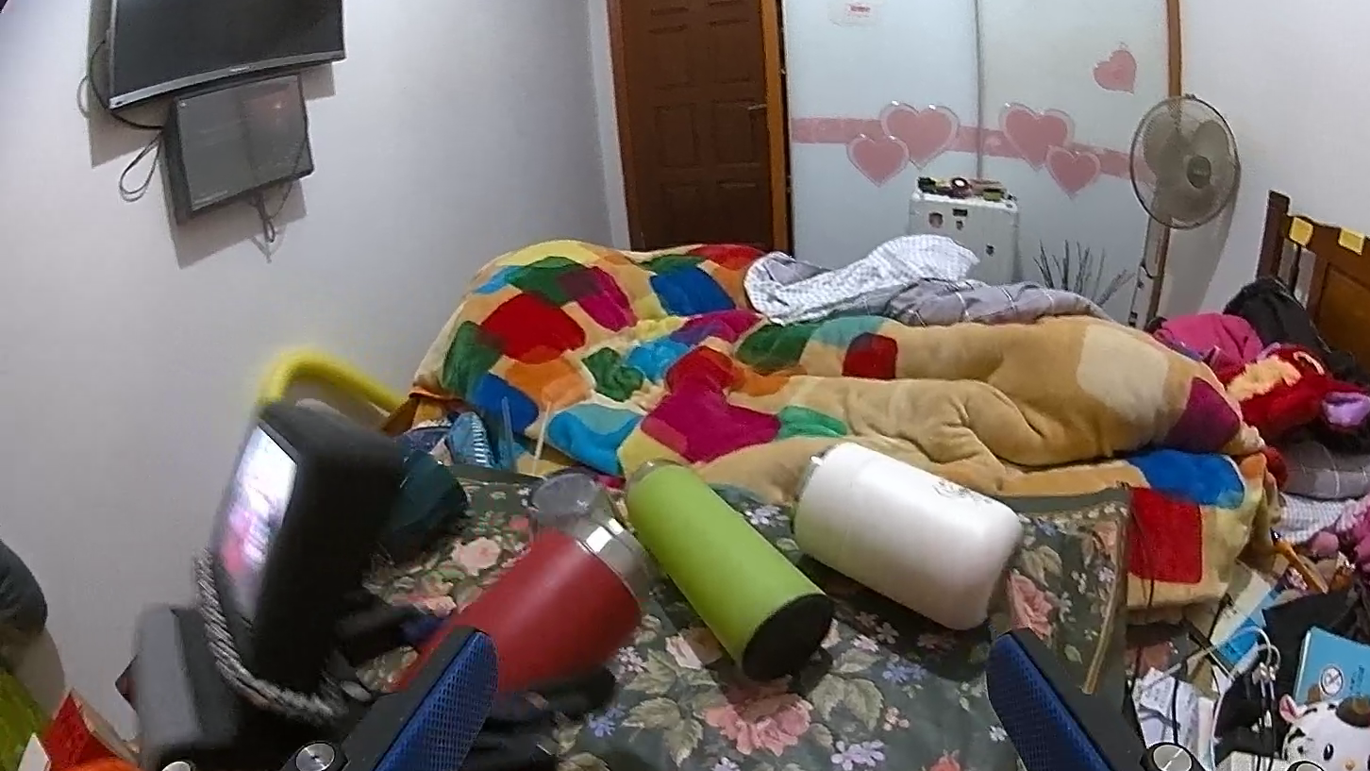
the white bottle width: 79 mm
nearer item, the white bottle vs the patchwork blanket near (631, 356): The white bottle
